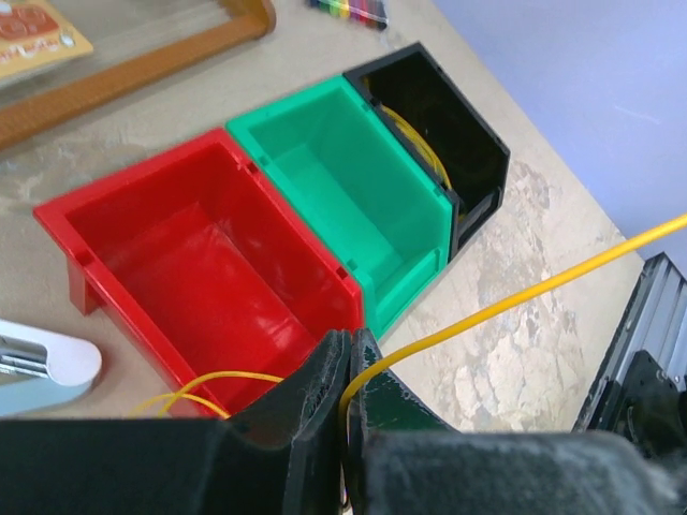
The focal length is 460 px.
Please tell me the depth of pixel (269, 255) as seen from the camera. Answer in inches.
The range from the camera to pixel (269, 255) is 13.2 in.

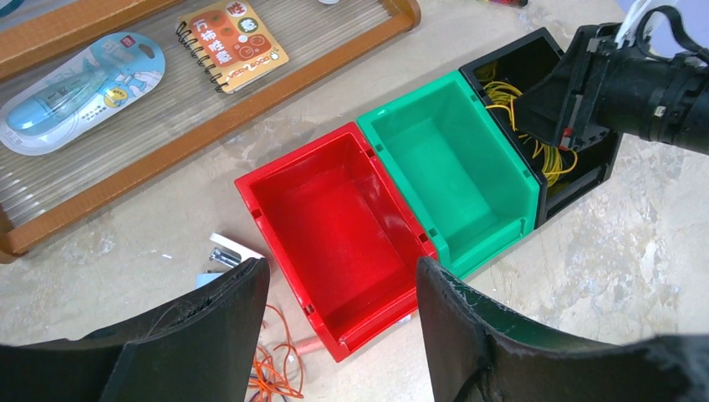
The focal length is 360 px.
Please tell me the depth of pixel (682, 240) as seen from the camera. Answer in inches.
The range from the camera to pixel (682, 240) is 17.1 in.

